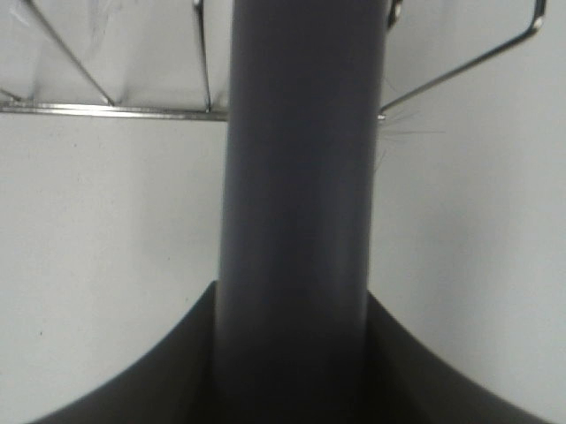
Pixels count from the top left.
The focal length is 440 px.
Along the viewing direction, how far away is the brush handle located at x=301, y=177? Its depth is about 0.084 m.
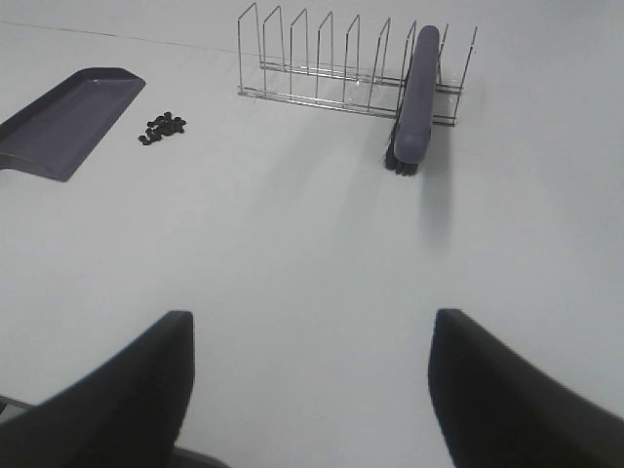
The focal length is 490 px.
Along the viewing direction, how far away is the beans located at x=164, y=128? Its depth is about 0.612 m.
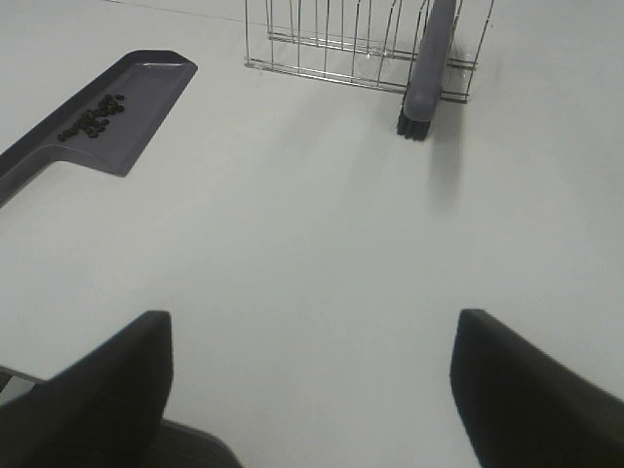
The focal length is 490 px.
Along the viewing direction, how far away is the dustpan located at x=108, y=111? Its depth is about 0.578 m.
